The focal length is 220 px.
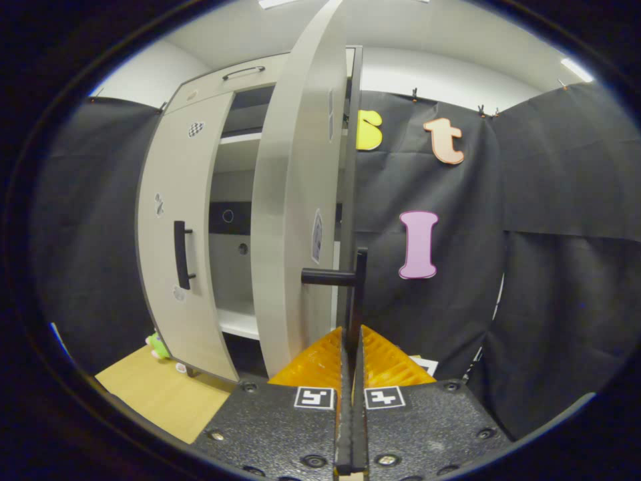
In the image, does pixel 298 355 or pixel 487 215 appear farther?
pixel 487 215

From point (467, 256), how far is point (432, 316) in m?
0.35

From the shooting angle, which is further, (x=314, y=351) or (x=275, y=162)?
(x=314, y=351)

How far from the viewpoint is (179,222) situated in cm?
32.9

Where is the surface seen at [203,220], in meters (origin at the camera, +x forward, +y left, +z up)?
(0.358, 0.221, 0.044)

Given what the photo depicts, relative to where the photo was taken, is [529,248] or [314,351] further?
[529,248]

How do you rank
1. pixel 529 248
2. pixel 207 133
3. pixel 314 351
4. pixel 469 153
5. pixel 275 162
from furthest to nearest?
pixel 469 153 → pixel 529 248 → pixel 207 133 → pixel 314 351 → pixel 275 162

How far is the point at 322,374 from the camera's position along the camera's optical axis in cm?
8.1

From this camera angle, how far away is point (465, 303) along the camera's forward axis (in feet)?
2.58

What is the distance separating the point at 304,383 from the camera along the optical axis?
0.243 feet

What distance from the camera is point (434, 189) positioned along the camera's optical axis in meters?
0.78

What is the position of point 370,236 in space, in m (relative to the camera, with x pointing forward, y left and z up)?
(0.810, -0.192, 0.017)

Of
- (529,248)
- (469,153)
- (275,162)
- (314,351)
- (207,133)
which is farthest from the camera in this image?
(469,153)

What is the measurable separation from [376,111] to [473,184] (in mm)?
576

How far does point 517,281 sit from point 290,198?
3.435 feet

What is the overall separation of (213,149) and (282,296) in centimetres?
39.3

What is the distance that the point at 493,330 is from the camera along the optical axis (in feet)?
2.37

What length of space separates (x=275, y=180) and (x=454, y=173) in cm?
94.4

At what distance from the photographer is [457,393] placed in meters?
0.05

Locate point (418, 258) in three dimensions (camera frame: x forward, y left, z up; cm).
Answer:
(78.7, -38.8, -8.0)

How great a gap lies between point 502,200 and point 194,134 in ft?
3.85

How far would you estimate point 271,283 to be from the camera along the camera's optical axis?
9.0cm

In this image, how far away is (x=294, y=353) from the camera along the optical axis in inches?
4.05
